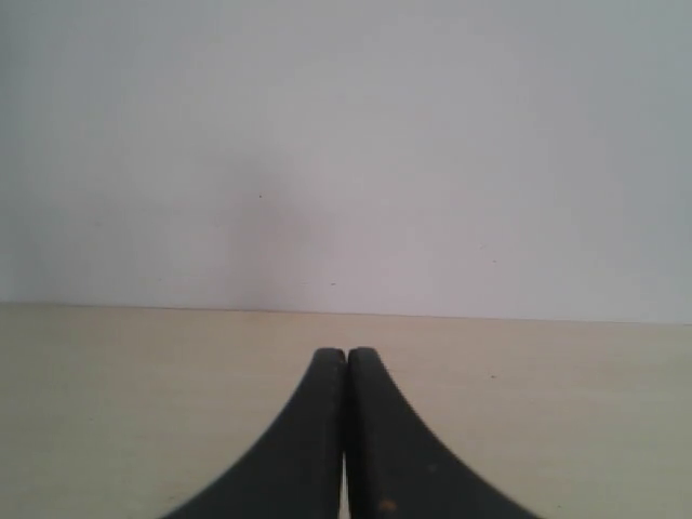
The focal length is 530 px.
The range from the camera to the surface at (402, 127) is 633 mm.
The surface at (677, 36) has a depth from the camera of 560 mm.
As the crow flies, the surface at (402, 127) to the surface at (677, 36) is 298 mm.
Comparing how far the surface at (641, 451) and the surface at (394, 247) are from the camera, the nearer is the surface at (641, 451).
